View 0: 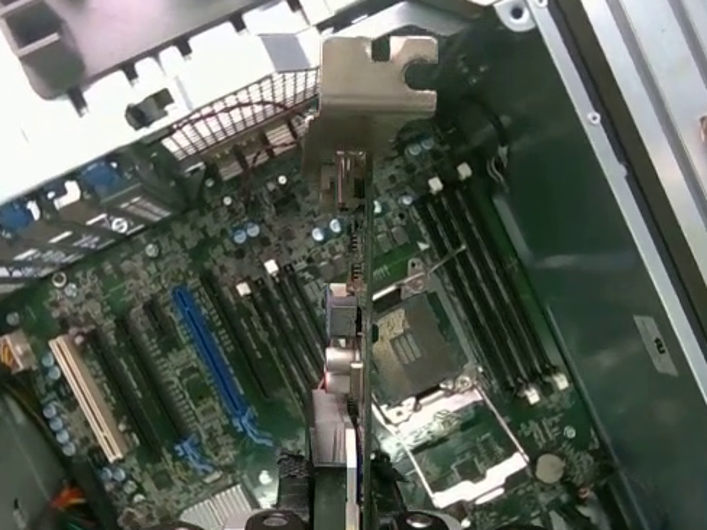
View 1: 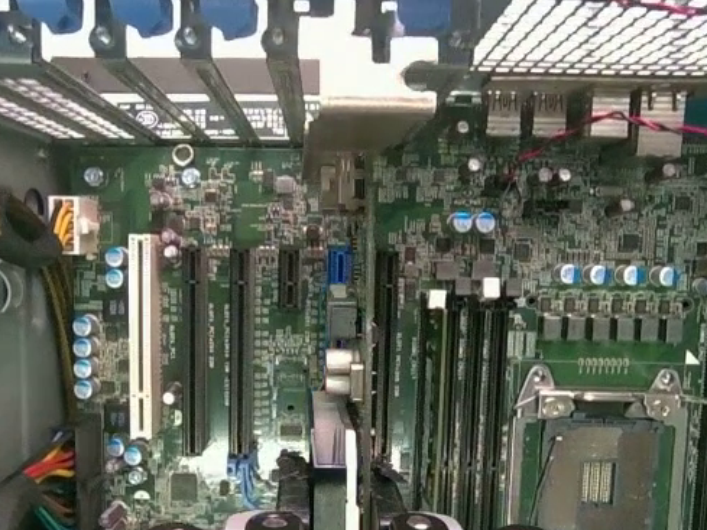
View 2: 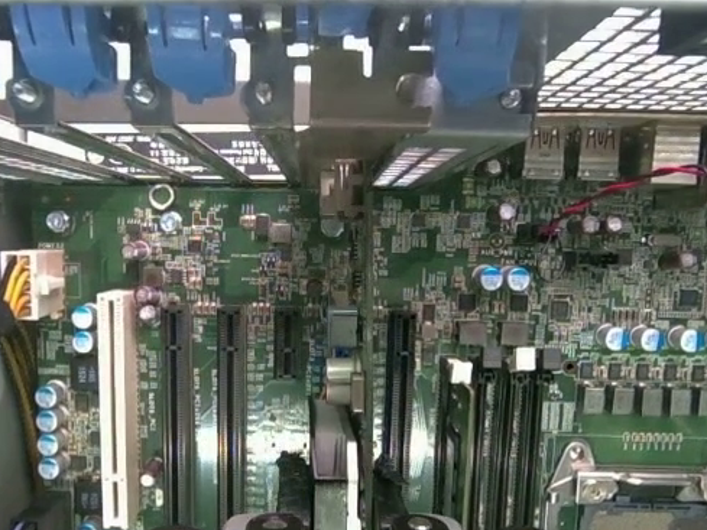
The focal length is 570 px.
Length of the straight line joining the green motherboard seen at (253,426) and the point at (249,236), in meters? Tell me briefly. 0.071 m
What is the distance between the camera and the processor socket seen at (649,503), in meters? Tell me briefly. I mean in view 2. Roughly 0.214 m from the viewpoint.
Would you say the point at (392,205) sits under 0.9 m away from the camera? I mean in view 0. Yes
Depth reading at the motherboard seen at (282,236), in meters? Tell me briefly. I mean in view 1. About 0.243 m.
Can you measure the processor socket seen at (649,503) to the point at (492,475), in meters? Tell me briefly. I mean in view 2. About 0.060 m apart.
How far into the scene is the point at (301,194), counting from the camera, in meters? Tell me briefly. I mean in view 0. That's 0.369 m.
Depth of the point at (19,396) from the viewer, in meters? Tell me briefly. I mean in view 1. 0.206 m, roughly.
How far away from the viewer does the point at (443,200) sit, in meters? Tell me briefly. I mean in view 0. Somewhere near 0.375 m.
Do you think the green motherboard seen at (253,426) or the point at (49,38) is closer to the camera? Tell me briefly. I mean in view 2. The point at (49,38) is nearer the lens.
